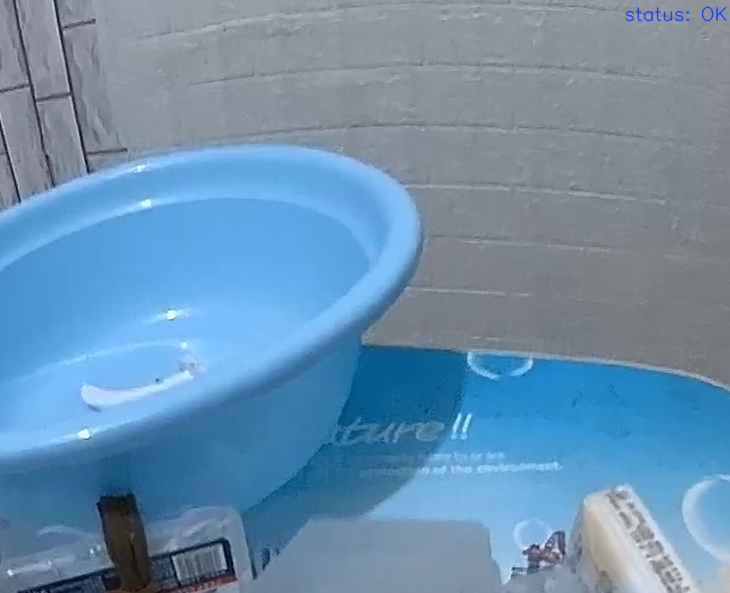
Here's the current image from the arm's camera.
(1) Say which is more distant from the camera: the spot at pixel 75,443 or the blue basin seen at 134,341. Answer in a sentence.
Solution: Ranking the spot at pixel 75,443 and the blue basin seen at 134,341 by depth, the farther comes out as the blue basin seen at 134,341.
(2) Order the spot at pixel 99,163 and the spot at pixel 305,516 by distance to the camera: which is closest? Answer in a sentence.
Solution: Depth-wise, of the spot at pixel 99,163 and the spot at pixel 305,516, the nearer is the spot at pixel 305,516.
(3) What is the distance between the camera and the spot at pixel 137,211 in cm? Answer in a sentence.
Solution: The range from the camera to the spot at pixel 137,211 is 36.3 cm.
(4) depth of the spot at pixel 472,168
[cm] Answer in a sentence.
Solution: In camera coordinates, the spot at pixel 472,168 has a depth of 77.0 cm.
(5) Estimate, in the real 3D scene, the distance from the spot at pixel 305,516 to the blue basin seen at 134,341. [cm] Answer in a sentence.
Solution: Measured point to point, the spot at pixel 305,516 and the blue basin seen at 134,341 are 17.3 cm apart.
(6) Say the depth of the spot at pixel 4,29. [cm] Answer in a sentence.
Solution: From the viewpoint of this photo, the spot at pixel 4,29 is 74.3 cm away.
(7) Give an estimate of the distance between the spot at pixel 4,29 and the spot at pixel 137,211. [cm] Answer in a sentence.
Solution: distance from the spot at pixel 4,29 to the spot at pixel 137,211 is roughly 62.6 cm
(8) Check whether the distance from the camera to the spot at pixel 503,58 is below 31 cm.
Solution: no
